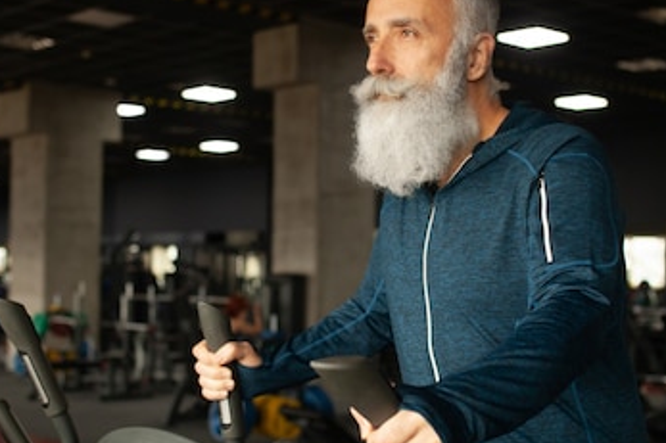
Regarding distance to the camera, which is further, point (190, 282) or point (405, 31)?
point (190, 282)

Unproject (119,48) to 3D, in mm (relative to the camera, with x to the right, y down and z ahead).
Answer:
(-2245, -1819, 12298)

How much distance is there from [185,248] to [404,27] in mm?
21726

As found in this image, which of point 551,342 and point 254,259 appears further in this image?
point 254,259

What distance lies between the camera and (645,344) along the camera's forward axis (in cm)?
928

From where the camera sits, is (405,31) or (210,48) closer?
(405,31)

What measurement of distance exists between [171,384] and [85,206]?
3.76 metres

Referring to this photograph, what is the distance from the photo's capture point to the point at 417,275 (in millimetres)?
1679

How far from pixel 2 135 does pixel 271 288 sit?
5937 mm

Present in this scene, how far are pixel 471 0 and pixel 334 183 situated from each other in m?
9.39

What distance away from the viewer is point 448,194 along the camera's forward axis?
1.66 m

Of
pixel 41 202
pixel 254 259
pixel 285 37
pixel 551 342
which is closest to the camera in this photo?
pixel 551 342

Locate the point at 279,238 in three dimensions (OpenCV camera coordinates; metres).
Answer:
(-0.51, 0.17, 11.15)

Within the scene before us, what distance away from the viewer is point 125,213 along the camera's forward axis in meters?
27.1

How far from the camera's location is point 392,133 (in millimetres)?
1639

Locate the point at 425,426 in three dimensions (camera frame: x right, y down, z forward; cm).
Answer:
(9, 19, 110)

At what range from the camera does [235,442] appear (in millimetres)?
1822

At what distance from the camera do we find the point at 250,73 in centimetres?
1367

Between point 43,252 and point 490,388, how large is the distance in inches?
536

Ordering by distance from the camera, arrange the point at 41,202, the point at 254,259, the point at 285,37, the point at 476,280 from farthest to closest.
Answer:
the point at 254,259 > the point at 41,202 > the point at 285,37 > the point at 476,280

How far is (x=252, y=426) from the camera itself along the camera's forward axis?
23.5ft

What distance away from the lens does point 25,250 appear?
14.7 meters

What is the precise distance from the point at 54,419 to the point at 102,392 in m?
9.12
